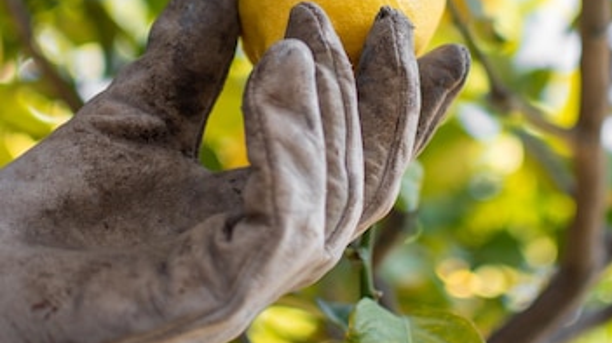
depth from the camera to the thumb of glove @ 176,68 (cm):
60.3
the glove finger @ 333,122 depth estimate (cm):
53.7
